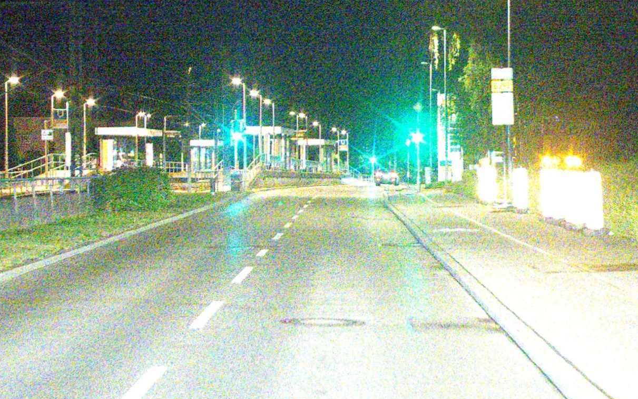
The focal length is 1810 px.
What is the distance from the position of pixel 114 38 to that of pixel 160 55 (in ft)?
104

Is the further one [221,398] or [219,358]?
[219,358]

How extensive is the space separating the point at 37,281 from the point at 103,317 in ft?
16.7

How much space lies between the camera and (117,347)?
14.4 m

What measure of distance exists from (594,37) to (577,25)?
624 cm

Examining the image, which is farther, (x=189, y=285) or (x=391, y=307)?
(x=189, y=285)

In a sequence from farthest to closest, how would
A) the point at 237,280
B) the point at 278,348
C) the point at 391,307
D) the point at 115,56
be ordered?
the point at 115,56 → the point at 237,280 → the point at 391,307 → the point at 278,348

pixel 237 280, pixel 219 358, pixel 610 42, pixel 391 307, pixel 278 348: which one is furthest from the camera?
pixel 610 42

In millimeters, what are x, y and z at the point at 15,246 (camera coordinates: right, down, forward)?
(-4506, 696, 26851)

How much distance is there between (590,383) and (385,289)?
967 centimetres

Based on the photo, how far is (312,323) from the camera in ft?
55.0

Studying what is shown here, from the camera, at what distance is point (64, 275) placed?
2287cm

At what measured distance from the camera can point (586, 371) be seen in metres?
12.4

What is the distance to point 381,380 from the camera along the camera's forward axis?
12465 mm

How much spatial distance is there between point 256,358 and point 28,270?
918cm

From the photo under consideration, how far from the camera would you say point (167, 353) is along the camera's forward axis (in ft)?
45.8

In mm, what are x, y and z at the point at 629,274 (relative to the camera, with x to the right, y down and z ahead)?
(3791, 912, 21992)

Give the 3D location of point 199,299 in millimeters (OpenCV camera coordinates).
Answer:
(-1286, 1063, 19468)

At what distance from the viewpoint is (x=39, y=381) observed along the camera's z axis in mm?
12200

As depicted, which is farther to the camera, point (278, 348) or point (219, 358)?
point (278, 348)

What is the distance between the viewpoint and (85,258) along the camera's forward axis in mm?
26460

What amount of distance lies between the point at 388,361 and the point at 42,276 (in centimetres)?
965

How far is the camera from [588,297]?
18701mm
